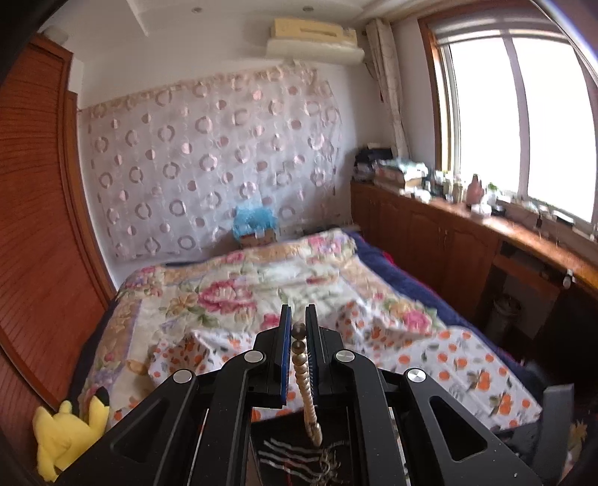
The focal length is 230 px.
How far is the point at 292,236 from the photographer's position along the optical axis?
2092 millimetres

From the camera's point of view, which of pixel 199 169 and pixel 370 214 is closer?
pixel 199 169

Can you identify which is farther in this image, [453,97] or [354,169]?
[354,169]

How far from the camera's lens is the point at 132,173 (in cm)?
145.1

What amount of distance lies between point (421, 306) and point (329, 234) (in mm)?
792

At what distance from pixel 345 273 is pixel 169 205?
4.973ft

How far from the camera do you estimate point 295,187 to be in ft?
6.545

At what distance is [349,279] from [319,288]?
0.536 ft

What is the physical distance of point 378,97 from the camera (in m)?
1.844

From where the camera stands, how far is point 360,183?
2.016 m

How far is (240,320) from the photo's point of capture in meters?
0.856

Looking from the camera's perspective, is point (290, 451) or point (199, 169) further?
point (199, 169)

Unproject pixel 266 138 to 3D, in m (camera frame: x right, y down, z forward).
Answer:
(-0.271, -0.969, 1.747)

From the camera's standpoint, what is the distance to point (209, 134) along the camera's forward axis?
1574mm

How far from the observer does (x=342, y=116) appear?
1.847 meters

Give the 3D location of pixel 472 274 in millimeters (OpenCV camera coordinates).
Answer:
(1035, 120, 1084)

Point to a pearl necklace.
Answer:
[304,378]

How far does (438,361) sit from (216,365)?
1.715 ft
